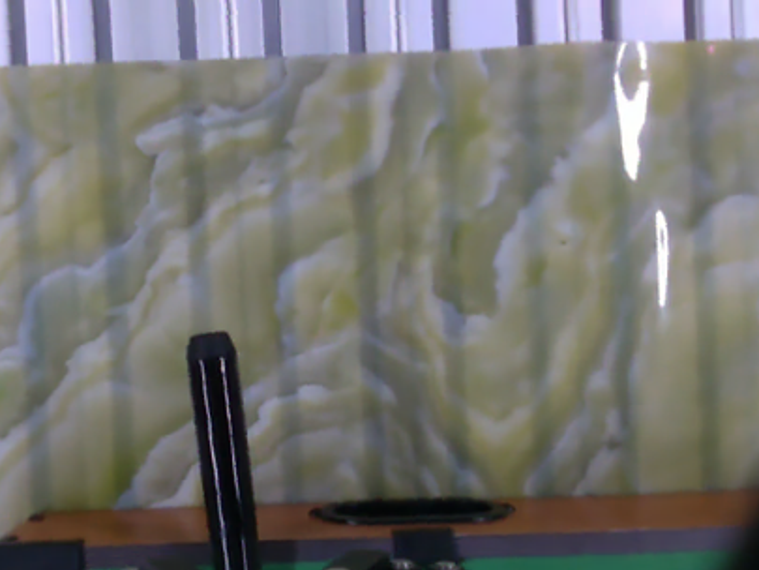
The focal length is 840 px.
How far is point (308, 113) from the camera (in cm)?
40.4
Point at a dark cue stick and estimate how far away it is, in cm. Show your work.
Position in the image: (227, 477)
Edges: (201, 463), (248, 457)
Apparent size = √((248 - 201)² + (463 - 457)²) = 47 px
True size ≈ 1.8 cm
Depth = focal length · true size / apparent size = 840 · 1.8 / 47 = 32.2 cm
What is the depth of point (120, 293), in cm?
40.5
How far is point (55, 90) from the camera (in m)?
0.403
